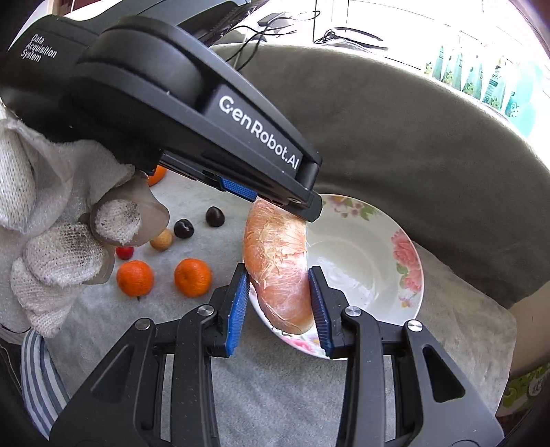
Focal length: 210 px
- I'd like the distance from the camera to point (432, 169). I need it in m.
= 0.194
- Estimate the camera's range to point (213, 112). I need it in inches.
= 1.8
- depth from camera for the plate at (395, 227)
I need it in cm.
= 22.0
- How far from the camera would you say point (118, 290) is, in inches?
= 7.2
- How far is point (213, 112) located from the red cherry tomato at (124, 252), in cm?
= 23.9
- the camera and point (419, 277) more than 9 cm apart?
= Yes.
